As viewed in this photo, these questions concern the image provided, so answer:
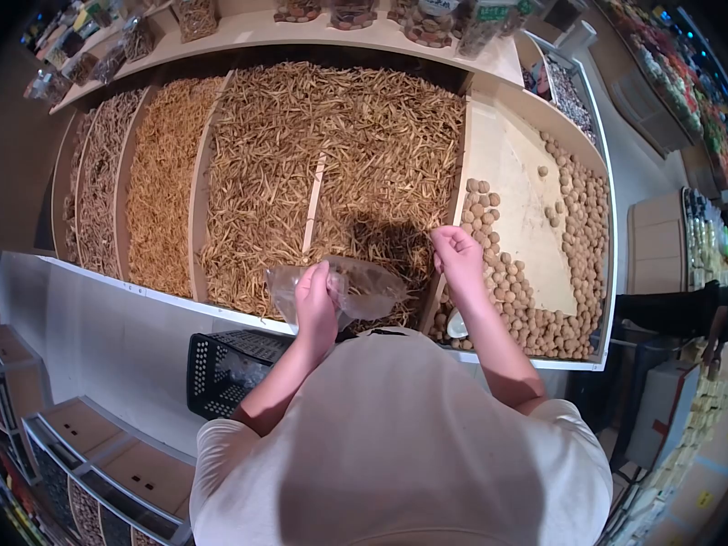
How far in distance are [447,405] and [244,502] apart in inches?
9.37

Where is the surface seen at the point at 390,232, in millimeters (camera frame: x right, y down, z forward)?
(57, -86, 592)

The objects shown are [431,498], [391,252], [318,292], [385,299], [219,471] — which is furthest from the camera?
[391,252]

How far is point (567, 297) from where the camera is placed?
713 mm

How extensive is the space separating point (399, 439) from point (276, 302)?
1.518 feet

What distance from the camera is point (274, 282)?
598 millimetres

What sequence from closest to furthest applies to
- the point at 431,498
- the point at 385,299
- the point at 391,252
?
the point at 431,498 → the point at 385,299 → the point at 391,252

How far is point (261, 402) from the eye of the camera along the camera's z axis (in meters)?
0.388

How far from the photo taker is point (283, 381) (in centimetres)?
39.4

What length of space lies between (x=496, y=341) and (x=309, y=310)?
297mm

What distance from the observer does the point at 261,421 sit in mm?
363

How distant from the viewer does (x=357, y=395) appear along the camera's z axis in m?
0.310

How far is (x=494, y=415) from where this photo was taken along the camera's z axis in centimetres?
24.7

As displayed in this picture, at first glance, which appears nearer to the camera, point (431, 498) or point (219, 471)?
point (431, 498)

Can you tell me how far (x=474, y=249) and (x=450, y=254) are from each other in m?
0.045

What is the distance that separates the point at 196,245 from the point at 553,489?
2.564 ft

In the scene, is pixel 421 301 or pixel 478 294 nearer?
pixel 478 294

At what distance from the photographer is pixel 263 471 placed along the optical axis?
8.04 inches

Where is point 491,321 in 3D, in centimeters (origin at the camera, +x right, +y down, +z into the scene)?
(20.3, 7.5, 40.5)

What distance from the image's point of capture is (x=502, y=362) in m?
0.401

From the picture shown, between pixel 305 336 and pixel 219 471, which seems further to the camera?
pixel 305 336

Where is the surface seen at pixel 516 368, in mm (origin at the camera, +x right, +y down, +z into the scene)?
(251, 154, 388)

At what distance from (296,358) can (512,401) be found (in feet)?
1.282
